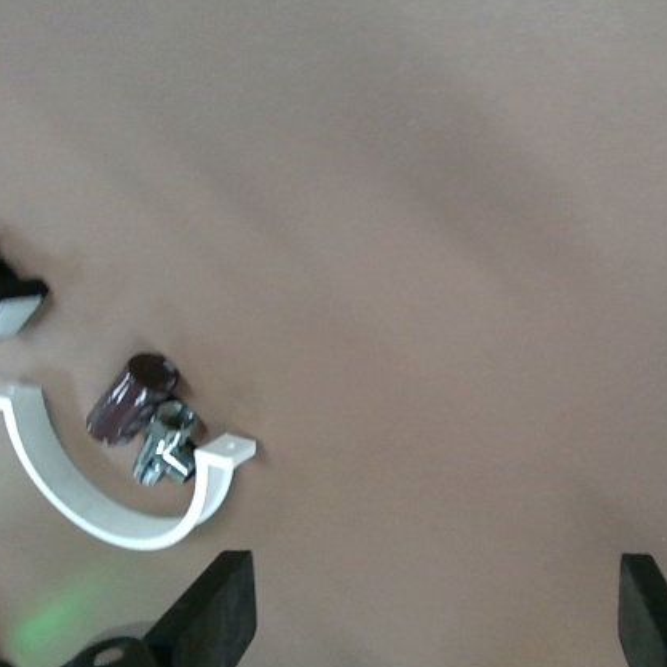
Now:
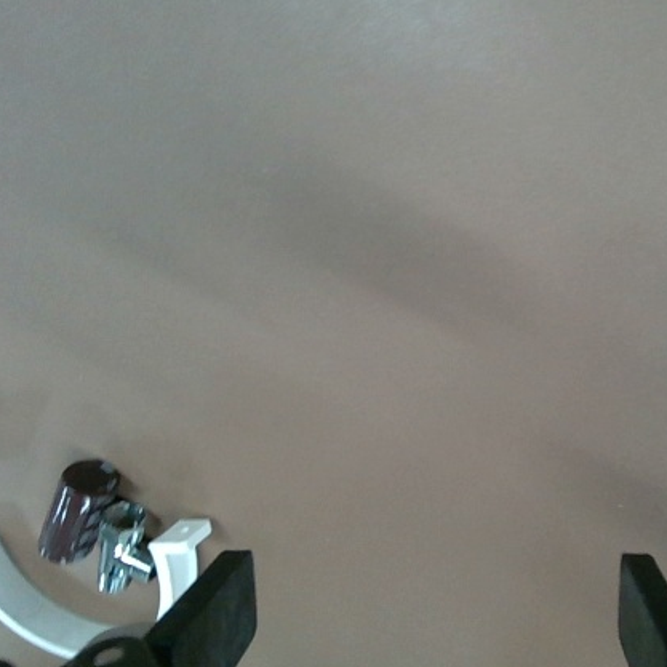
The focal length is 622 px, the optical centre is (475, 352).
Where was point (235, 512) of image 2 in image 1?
[281, 438]
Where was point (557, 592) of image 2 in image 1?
[574, 600]
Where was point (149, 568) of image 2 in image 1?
[187, 471]
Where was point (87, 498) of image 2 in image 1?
[144, 390]
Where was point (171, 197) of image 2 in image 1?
[307, 123]
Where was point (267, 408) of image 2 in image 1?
[343, 353]
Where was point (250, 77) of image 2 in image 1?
[422, 25]
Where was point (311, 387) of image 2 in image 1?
[392, 345]
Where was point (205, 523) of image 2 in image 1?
[251, 444]
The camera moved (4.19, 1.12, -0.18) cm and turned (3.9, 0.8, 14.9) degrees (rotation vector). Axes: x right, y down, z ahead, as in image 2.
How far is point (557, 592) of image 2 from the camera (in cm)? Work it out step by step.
In image 1: (574, 600)
Lens distortion: small
With the camera's turn undone = (574, 600) rotated by (-3.9, -0.8, -14.9) degrees = (635, 615)
Disparity in x = 635 − 557 = 78 px
Pixels from centre = 635 − 475 = 160 px
Depth = (focal length × move right − pixels from centre × move ahead) ÷ disparity = (622 × 4.19 − 160 × (-0.18)) ÷ 78 = (2606.18 − (-28.8)) ÷ 78 = 2634.98 ÷ 78 = 33.8 cm
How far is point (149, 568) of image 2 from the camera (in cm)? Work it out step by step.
In image 1: (187, 471)
Lens distortion: small
With the camera's turn undone = (187, 471) rotated by (-3.9, -0.8, -14.9) degrees = (218, 590)
Disparity in x = 218 − 149 = 69 px
Pixels from centre = 218 − 475 = -257 px
Depth = (focal length × move right − pixels from centre × move ahead) ÷ disparity = (622 × 4.19 − (-257) × (-0.18)) ÷ 69 = (2606.18 − 46.26) ÷ 69 = 2559.92 ÷ 69 = 37.1 cm
